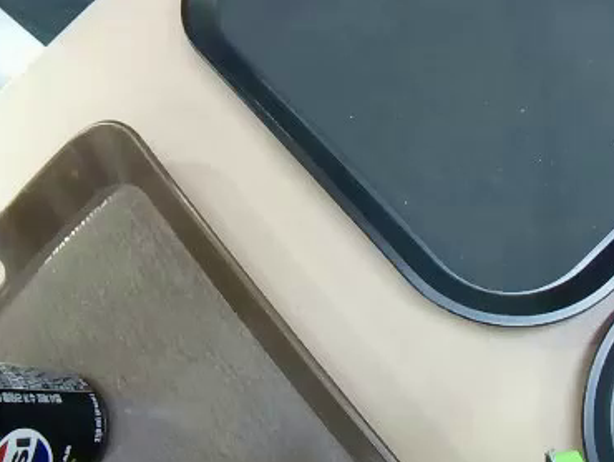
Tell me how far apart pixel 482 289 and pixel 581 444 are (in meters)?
0.076

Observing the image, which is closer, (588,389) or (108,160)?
(588,389)

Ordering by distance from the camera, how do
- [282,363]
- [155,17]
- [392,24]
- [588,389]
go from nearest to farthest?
[588,389] < [282,363] < [392,24] < [155,17]

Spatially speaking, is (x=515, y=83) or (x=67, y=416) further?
(x=515, y=83)

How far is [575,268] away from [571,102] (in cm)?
7.5

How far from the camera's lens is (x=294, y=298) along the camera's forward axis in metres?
0.254

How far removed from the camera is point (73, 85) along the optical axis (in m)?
0.310

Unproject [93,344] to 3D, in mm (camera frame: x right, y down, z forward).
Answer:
(-101, 51, 267)

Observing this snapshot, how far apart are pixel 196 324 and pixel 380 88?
133 millimetres

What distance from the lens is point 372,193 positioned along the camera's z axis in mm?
254

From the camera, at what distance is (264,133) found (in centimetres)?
27.5

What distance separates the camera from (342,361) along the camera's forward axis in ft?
0.797

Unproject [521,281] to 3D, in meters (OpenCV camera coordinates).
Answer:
(0.087, 0.019, 0.232)

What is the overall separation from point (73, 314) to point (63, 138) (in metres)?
0.096

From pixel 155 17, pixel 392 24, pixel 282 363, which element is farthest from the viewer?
pixel 155 17

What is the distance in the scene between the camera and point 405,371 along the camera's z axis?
23.6 cm

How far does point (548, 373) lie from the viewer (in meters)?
0.223

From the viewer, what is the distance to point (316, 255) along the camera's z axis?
256 millimetres

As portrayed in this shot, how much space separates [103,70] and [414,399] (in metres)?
0.231

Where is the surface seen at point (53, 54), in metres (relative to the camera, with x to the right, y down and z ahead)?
(-0.147, -0.106, 0.320)

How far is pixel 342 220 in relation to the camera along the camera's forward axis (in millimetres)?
257

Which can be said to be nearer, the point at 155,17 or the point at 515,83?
the point at 515,83

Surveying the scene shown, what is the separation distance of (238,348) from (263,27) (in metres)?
0.156
